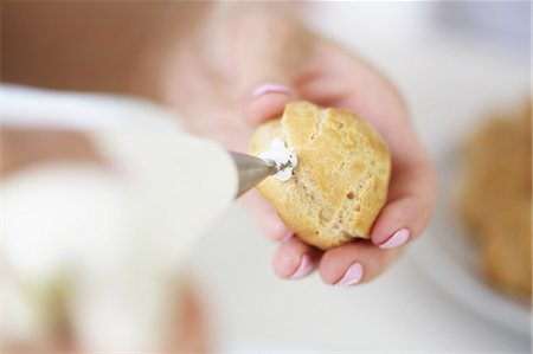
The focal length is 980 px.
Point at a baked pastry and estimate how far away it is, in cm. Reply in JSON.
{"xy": [327, 173], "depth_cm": 36.8}
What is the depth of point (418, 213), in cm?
37.6
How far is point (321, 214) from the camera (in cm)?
37.5
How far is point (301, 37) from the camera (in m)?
0.44
